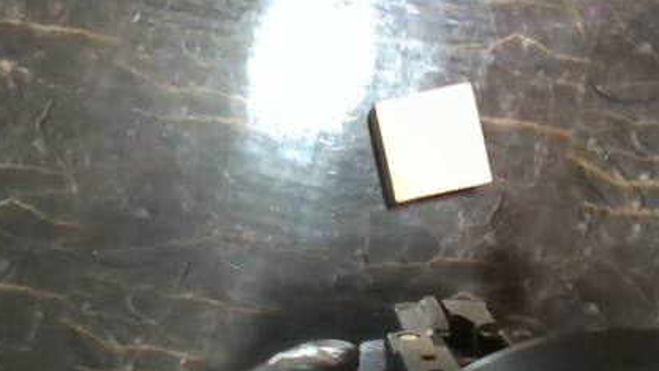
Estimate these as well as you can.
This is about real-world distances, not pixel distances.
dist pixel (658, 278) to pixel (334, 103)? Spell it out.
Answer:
twenty-one centimetres
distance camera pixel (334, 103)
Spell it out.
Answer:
forty centimetres
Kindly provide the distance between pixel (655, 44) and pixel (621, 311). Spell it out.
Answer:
fifteen centimetres
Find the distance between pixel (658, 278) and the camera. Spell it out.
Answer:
forty-one centimetres
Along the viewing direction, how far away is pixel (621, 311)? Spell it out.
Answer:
forty-one centimetres
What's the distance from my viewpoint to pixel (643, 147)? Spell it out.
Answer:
forty-one centimetres
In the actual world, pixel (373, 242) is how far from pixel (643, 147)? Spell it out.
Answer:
sixteen centimetres
